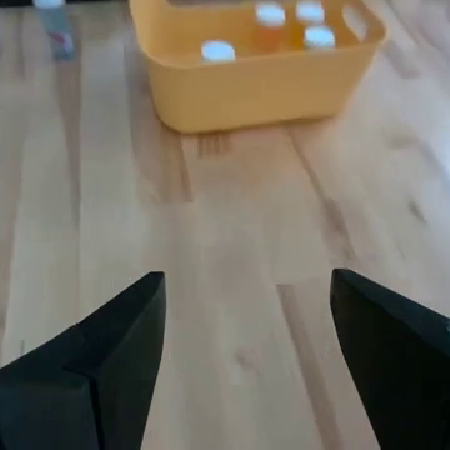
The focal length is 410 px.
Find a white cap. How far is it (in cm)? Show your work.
Location: (216, 49)
Endpoints: (201, 51), (234, 51)
Apparent size = 234 − 201 = 33 px
True size ≈ 2.6 cm
Distance from the camera = focal length × true size / apparent size = 410 × 2.6 / 33 = 32.3 cm
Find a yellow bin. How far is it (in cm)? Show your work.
Location: (289, 85)
Endpoints: (148, 66), (369, 66)
Apparent size = 369 − 148 = 221 px
True size ≈ 17.2 cm
Distance from the camera = focal length × true size / apparent size = 410 × 17.2 / 221 = 31.9 cm
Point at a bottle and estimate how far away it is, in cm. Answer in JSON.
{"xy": [269, 38], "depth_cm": 38.7}
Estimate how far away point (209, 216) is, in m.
0.306
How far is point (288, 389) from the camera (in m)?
0.234
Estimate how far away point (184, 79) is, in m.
0.301
